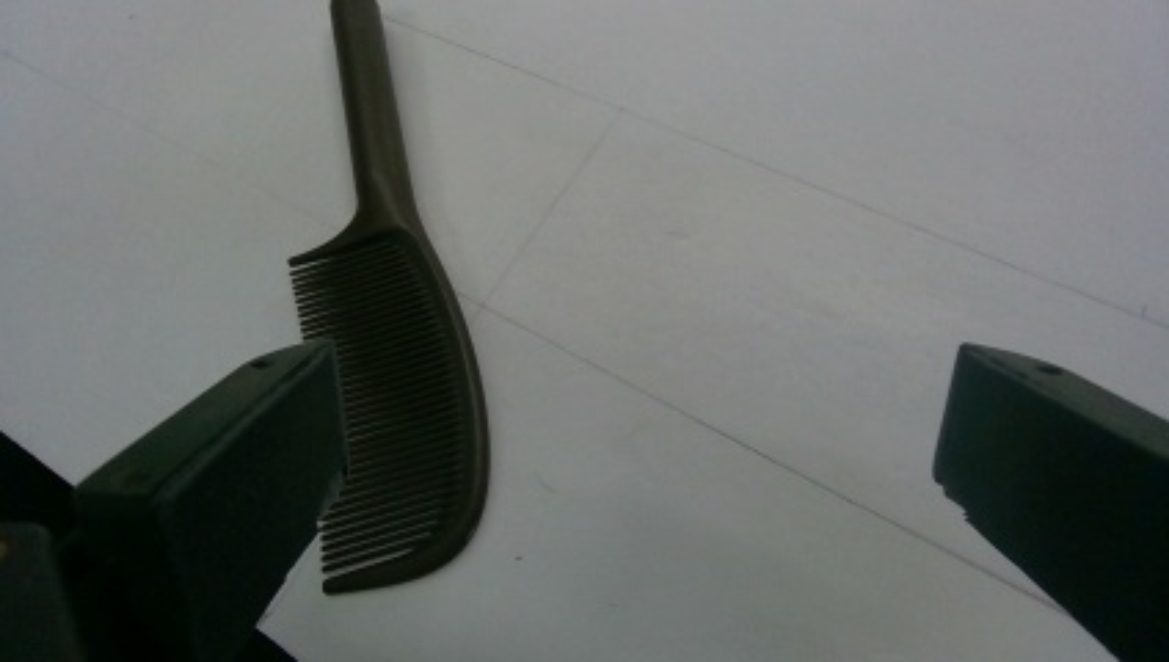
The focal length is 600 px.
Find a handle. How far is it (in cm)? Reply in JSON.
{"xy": [359, 37], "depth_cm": 22.5}
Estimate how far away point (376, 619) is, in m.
0.160
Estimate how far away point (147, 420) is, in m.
0.184
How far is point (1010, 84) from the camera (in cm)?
21.6
